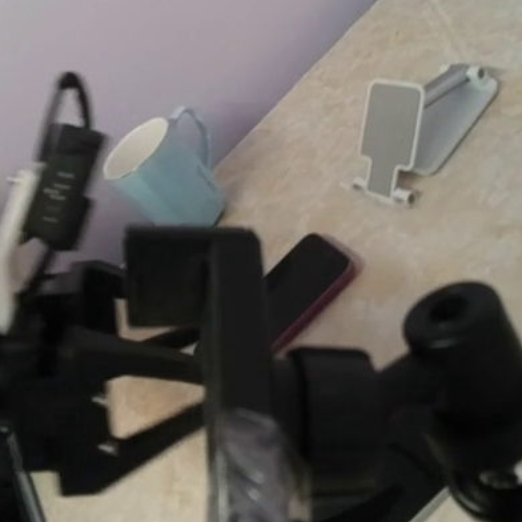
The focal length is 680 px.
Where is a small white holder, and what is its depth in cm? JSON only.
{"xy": [416, 124], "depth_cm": 50.9}
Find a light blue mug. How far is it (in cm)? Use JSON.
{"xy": [153, 167], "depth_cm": 62.6}
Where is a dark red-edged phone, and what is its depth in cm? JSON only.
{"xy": [316, 270], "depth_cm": 53.1}
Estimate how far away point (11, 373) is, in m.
0.268
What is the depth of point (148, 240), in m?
0.116
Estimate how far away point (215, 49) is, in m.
0.786
